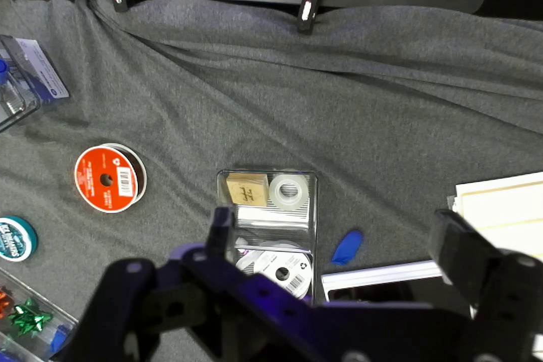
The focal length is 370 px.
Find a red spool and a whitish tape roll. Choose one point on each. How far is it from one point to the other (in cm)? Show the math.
Red spool: at (96, 183), depth ≈ 53.9 cm
Whitish tape roll: at (298, 201), depth ≈ 50.6 cm
Gap in the image plane ≈ 29.2 cm
Depth gap = 53.9 - 50.6 = 3.3 cm
Straight-line distance = √(gap in the image plane² + depth gap²) = √(29.2² + 3.3²) = 29.4 cm
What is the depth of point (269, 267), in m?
0.523
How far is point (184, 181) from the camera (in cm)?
54.4
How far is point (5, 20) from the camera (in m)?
0.516
